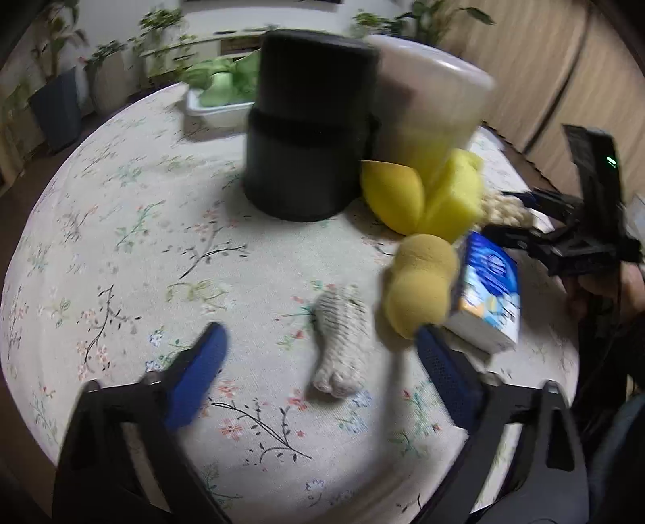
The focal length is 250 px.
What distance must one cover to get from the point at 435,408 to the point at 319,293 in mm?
95

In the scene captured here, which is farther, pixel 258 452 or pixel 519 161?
pixel 519 161

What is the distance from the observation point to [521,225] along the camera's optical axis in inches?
5.88

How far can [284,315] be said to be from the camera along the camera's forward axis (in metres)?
0.13

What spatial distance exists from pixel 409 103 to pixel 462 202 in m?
0.07

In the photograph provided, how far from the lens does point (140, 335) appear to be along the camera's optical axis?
103mm

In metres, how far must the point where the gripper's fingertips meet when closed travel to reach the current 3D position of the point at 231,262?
0.06

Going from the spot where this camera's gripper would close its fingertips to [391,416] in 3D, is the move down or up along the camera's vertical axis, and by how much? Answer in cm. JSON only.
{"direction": "down", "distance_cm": 4.6}

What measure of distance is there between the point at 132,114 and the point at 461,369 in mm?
435

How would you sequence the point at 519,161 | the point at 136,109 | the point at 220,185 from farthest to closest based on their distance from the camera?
1. the point at 519,161
2. the point at 136,109
3. the point at 220,185

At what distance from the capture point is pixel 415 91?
0.13m

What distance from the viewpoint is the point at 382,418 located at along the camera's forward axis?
0.340ft

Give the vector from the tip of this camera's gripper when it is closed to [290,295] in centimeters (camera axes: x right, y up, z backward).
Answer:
(-1.7, 1.4, -0.4)

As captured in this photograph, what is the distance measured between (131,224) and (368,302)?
0.17m

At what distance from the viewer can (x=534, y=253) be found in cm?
13.4

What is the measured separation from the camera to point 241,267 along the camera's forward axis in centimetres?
13.8

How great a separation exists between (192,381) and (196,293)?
0.06 meters

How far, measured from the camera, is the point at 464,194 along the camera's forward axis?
12.9 cm

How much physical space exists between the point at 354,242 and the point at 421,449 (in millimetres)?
134

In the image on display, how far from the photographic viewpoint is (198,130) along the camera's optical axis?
0.21m

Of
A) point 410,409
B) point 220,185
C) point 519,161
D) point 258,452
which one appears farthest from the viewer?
point 519,161

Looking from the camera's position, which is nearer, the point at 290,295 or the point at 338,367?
the point at 338,367

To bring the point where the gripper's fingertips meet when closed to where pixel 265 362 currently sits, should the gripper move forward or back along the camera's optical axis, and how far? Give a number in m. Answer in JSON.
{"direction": "back", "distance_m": 0.019}

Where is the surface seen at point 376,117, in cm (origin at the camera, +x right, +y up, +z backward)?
(4.0, 10.2, -15.8)

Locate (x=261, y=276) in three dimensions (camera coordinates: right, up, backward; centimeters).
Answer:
(-3.3, -1.0, -13.8)

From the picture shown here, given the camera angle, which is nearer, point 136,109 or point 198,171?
point 198,171

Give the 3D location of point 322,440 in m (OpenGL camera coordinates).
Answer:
(0.001, -0.085, -0.094)
